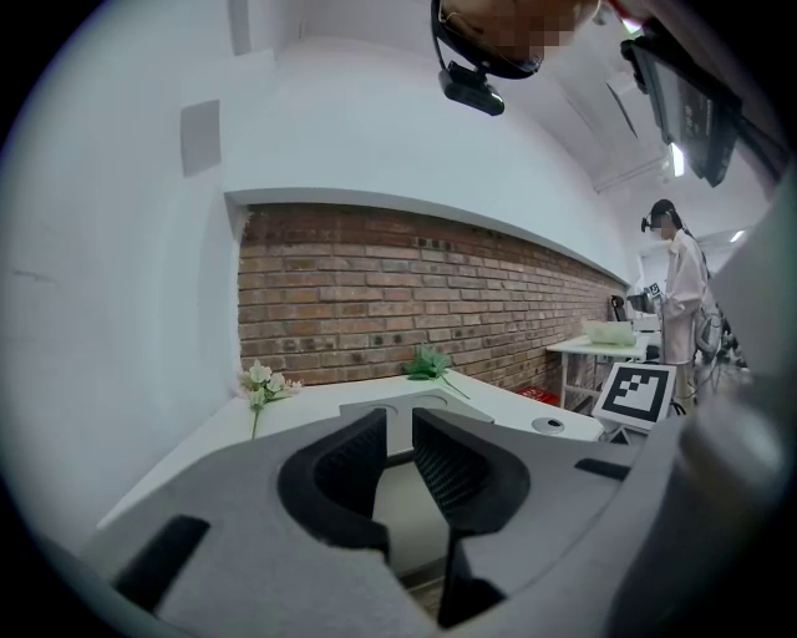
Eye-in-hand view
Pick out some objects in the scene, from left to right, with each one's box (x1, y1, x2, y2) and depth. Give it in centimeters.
1. white artificial flower: [249, 360, 271, 384]; 45.6 cm
2. white artificial flower: [249, 388, 266, 409]; 40.0 cm
3. white artificial flower: [266, 373, 286, 393]; 47.9 cm
4. green artificial leaf: [416, 346, 437, 366]; 69.9 cm
5. red plastic crate: [516, 386, 560, 406]; 88.1 cm

